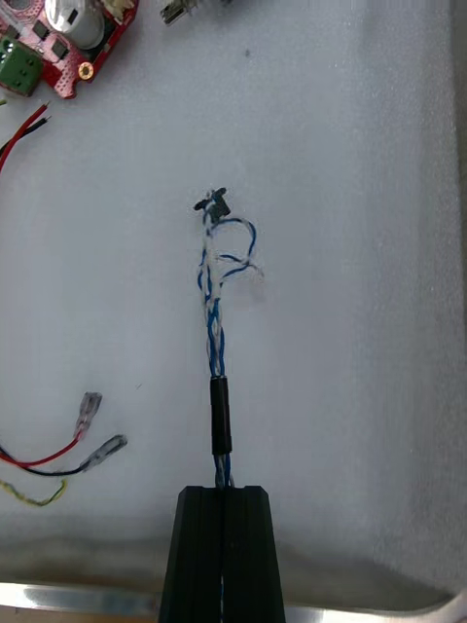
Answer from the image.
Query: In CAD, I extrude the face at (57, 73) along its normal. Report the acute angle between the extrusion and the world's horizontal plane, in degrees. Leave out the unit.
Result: 81
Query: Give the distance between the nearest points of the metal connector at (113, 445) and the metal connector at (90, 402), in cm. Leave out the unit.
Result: 0.8
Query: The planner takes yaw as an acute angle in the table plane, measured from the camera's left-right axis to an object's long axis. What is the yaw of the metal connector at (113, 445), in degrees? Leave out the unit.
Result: 37
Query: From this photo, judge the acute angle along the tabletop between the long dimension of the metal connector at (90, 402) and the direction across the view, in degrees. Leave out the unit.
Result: 65
